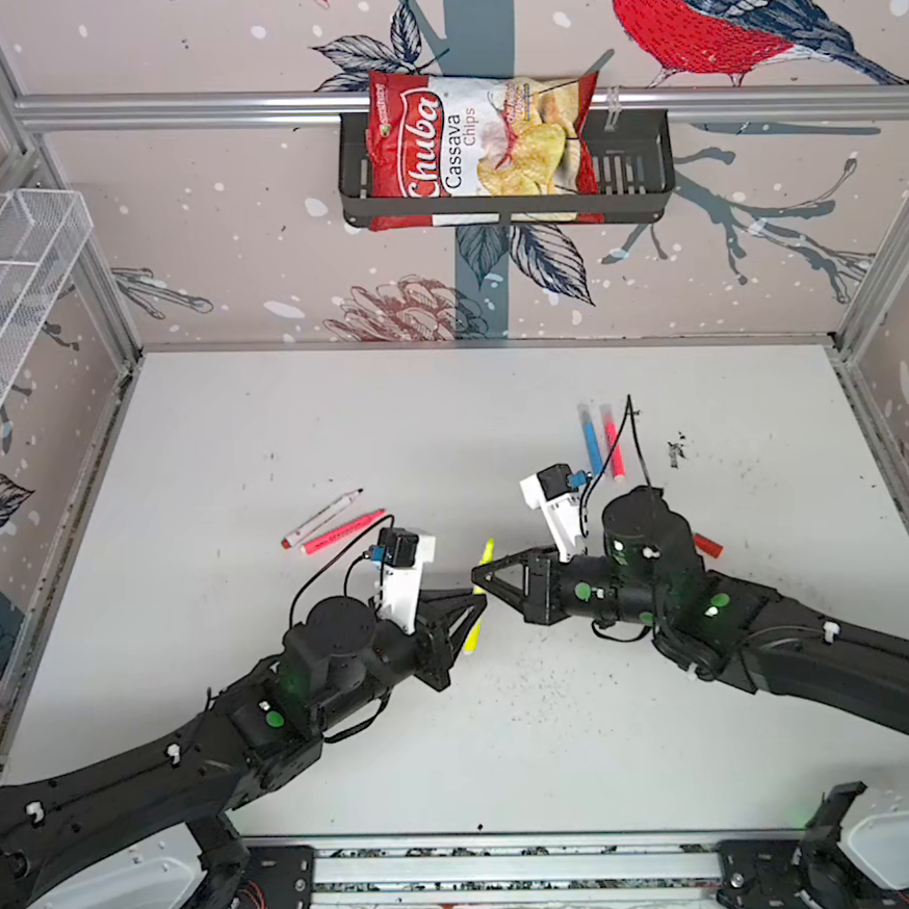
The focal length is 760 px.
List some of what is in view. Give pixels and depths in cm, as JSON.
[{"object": "red cassava chips bag", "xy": [434, 133], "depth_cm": 89.1}, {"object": "aluminium mounting rail", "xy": [370, 890], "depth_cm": 75.7}, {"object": "black wire basket", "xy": [634, 153], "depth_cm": 96.1}]
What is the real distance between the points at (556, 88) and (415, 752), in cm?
76.8
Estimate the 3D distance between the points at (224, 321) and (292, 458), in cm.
29.9
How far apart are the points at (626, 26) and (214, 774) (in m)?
0.90
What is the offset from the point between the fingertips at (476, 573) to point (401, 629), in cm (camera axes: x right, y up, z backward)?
-7.2, -3.5, 7.9
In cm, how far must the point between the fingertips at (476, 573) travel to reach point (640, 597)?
19.0
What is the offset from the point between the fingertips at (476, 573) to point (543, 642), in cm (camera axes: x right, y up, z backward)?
8.5, -11.2, -13.2
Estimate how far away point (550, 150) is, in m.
0.89
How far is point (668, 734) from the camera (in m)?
0.85
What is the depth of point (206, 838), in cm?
64.8
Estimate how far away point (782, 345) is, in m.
1.26
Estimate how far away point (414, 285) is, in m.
1.20
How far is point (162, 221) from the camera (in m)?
1.11
